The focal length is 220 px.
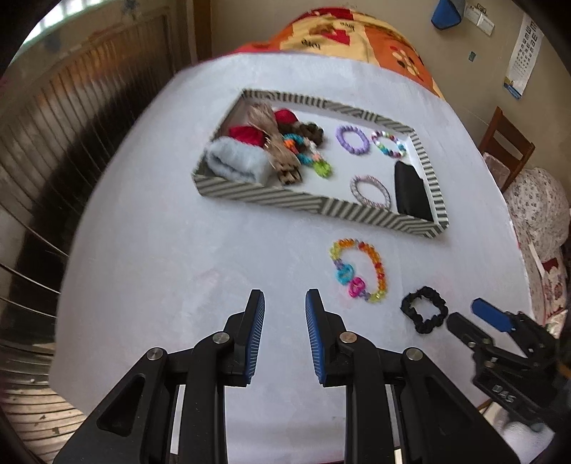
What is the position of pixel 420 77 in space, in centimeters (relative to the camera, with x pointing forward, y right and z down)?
(43.2, 40.9, -49.0)

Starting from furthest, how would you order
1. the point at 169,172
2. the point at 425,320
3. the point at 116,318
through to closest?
the point at 169,172 → the point at 425,320 → the point at 116,318

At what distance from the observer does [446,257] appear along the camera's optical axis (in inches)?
10.16

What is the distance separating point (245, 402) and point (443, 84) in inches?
45.17

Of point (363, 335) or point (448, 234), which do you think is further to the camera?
point (448, 234)

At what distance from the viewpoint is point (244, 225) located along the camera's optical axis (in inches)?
9.56

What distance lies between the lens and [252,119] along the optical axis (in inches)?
10.80

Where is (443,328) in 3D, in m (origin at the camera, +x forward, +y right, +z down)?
(0.212, 0.203, 0.115)

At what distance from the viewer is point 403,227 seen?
0.25 m

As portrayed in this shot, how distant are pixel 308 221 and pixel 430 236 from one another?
0.18m

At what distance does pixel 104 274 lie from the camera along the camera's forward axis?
194mm

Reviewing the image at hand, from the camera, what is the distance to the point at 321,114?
35.2 centimetres

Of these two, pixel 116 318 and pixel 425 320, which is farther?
pixel 425 320

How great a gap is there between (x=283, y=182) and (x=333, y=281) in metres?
0.13

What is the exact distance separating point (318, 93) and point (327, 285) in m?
0.39

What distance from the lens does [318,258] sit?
0.23 meters

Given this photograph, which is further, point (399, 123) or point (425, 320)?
point (399, 123)

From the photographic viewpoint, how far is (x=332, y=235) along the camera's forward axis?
0.25 m

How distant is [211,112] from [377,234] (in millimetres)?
345

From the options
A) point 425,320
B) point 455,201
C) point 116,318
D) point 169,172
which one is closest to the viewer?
point 116,318

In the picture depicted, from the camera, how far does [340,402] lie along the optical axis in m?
0.17

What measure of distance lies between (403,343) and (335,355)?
0.615 ft

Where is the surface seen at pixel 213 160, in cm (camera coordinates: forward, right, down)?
(23.6, -8.4, -9.3)
